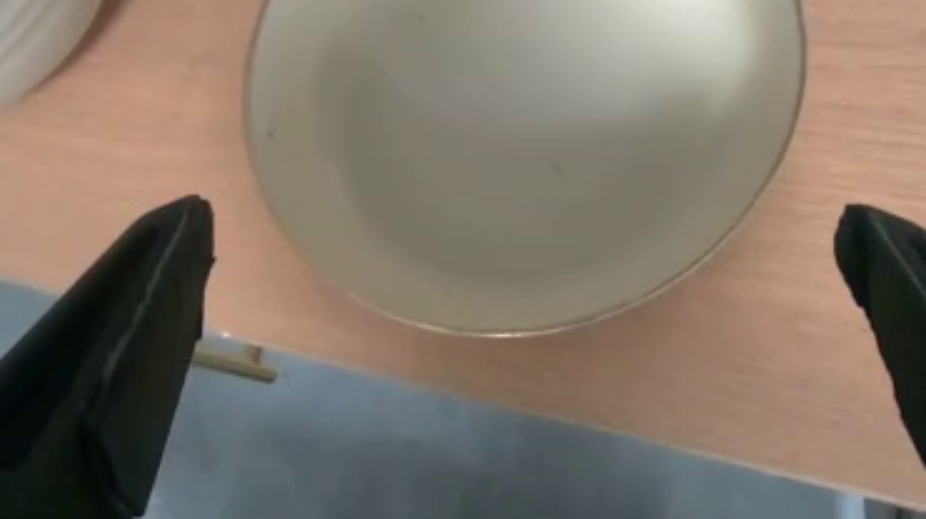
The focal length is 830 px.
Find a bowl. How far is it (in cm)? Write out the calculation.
Position in the image: (527, 68)
Edges: (248, 78), (802, 78)
Size in pixels = 802 − 248 = 554 px
Actual size ≈ 13.8 cm
Distance = focal length × actual size / size in pixels = 830 × 13.8 / 554 = 20.7 cm
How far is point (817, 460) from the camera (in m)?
0.18
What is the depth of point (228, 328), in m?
0.21
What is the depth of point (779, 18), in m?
0.20
